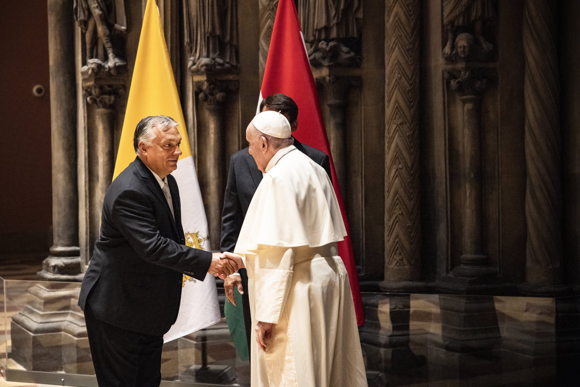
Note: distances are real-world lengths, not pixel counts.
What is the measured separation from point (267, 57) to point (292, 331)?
189 centimetres

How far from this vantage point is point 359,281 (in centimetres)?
430

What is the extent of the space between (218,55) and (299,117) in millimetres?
1311

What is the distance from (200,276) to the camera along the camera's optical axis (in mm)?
2486

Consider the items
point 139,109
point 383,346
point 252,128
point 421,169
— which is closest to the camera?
point 252,128

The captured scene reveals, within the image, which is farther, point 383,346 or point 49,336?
point 49,336

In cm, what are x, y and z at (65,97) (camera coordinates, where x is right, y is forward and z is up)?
(-192, 500, 82)

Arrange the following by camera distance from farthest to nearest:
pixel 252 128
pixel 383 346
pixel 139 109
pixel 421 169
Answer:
pixel 421 169
pixel 139 109
pixel 383 346
pixel 252 128

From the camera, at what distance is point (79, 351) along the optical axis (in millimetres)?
3643

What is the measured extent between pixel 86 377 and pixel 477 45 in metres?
3.35

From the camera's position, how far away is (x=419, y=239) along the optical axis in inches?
163

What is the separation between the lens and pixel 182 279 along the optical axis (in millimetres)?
2656

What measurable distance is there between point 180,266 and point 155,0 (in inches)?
114

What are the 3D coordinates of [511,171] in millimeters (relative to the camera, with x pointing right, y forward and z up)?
(1543, 4062, 156)

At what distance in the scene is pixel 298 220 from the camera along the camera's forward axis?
2100 millimetres

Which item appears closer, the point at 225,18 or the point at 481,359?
the point at 481,359

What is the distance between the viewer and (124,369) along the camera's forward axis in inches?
93.9

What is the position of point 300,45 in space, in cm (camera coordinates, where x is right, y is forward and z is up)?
(6, 352, 89)

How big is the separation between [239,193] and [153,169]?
0.54 metres

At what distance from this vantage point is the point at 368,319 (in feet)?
11.2

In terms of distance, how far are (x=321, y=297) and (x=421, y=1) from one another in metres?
2.85

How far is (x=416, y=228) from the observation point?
4121 millimetres

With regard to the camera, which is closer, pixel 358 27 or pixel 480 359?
pixel 480 359
